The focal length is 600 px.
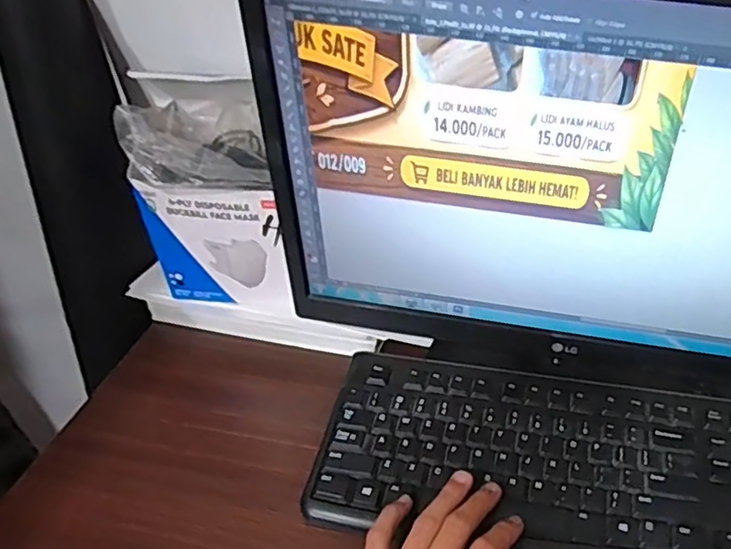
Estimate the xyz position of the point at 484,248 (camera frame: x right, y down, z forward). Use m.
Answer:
(0.088, -0.019, 0.426)

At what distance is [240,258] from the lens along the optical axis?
545 mm

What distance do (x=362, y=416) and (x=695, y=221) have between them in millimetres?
293

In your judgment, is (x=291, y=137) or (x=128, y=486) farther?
(x=128, y=486)

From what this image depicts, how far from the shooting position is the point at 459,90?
1.205 feet

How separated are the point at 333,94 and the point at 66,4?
267 mm

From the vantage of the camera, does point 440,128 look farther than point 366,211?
No

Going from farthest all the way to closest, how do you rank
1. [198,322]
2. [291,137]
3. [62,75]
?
[198,322] → [62,75] → [291,137]

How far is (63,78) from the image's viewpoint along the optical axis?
56.5cm

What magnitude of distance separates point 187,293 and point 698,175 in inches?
17.48

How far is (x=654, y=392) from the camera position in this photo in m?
0.47

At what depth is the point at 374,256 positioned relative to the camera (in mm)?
469

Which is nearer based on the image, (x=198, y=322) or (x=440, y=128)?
(x=440, y=128)

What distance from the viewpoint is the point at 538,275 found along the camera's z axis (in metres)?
0.42

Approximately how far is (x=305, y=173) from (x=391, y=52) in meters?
0.11

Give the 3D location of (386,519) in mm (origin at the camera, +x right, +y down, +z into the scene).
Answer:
(16, 166, 401)

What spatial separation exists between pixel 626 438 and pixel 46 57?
0.55 metres

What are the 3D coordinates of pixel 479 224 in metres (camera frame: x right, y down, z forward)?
(0.083, -0.035, 0.418)

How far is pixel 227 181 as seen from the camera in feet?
1.62

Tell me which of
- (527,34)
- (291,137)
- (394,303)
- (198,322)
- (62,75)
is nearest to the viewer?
(527,34)

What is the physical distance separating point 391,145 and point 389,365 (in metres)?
0.20

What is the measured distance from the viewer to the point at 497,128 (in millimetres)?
371

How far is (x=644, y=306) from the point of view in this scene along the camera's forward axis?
40.8 centimetres
